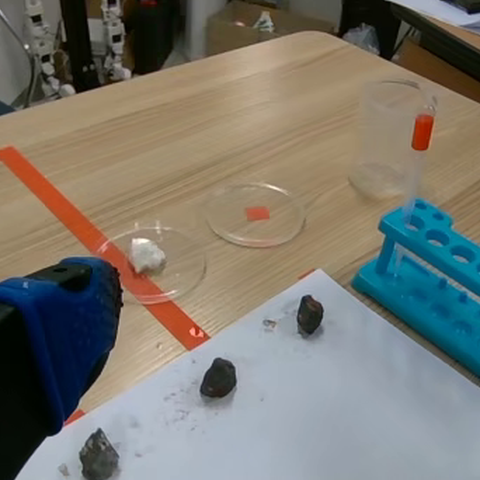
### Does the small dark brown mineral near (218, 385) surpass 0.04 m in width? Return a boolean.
False

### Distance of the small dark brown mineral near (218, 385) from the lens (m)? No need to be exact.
0.36 m

